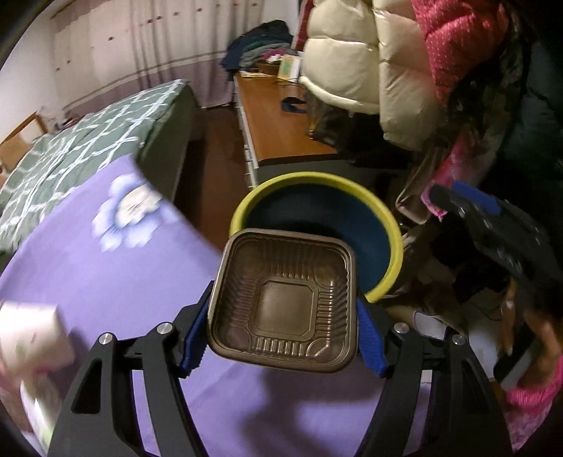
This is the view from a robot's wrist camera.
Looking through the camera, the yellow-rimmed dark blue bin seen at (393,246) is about 26.7 cm away.
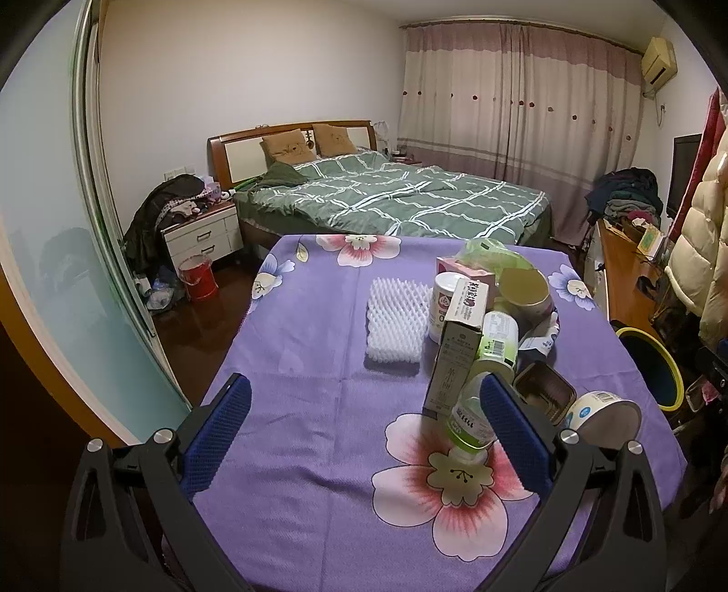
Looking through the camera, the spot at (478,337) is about 19.5 cm away.
